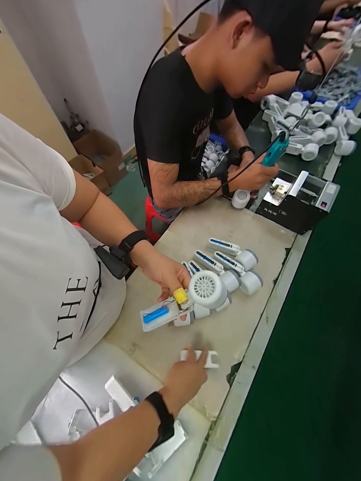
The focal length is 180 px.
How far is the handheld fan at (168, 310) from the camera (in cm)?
32.9
